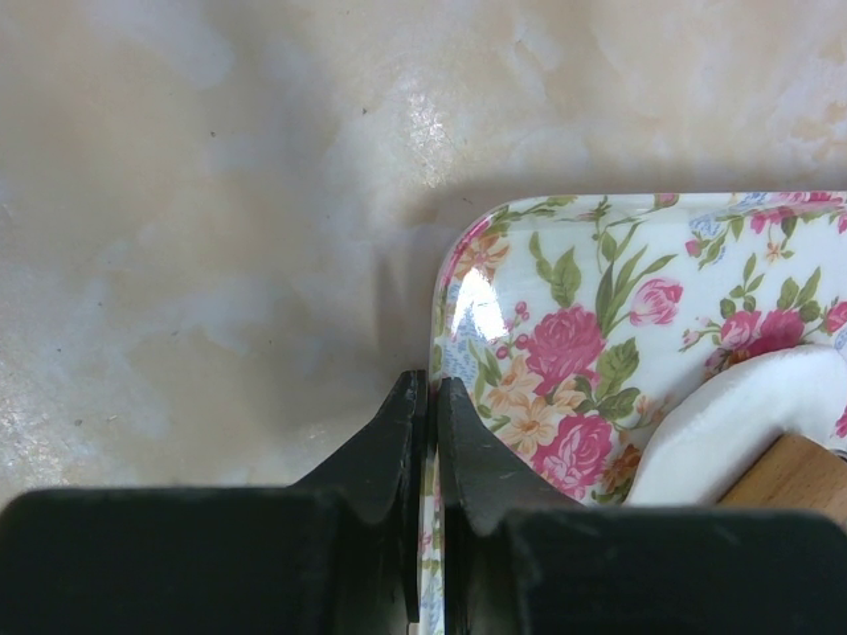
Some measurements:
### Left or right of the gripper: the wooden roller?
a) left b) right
b) right

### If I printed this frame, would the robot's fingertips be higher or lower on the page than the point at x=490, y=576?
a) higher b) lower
a) higher

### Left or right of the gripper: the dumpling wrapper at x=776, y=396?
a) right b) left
a) right

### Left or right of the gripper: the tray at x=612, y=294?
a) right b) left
a) right

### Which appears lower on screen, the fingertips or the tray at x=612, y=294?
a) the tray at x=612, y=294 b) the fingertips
b) the fingertips

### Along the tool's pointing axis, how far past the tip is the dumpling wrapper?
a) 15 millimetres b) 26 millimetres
b) 26 millimetres

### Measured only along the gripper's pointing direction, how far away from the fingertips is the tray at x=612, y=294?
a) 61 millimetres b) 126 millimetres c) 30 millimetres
c) 30 millimetres

